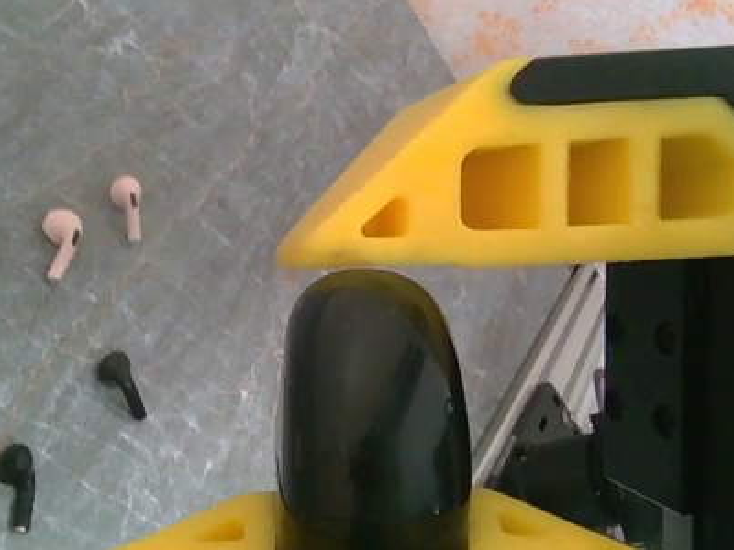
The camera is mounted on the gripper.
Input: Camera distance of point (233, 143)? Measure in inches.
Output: 16.9 in
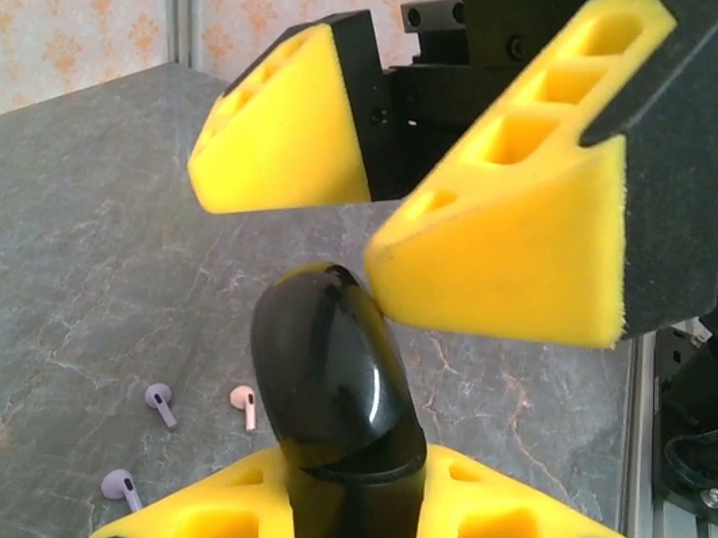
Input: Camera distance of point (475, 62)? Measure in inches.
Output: 5.8 in
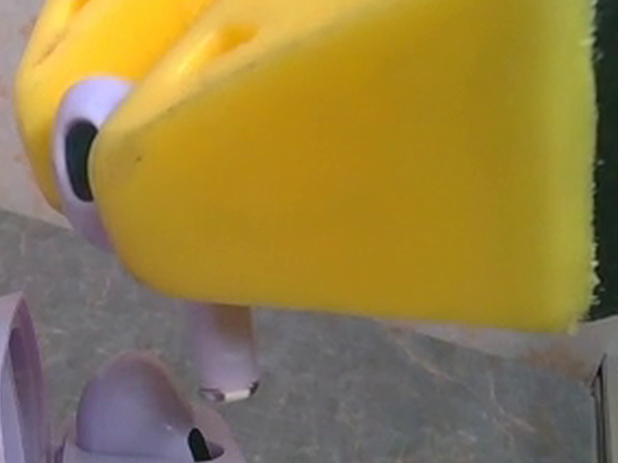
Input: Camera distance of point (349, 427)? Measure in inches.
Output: 22.1 in
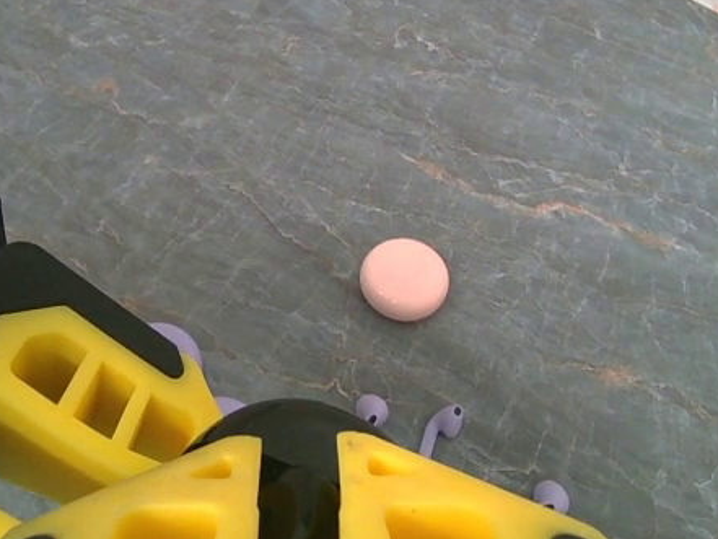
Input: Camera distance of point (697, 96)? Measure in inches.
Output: 19.0 in
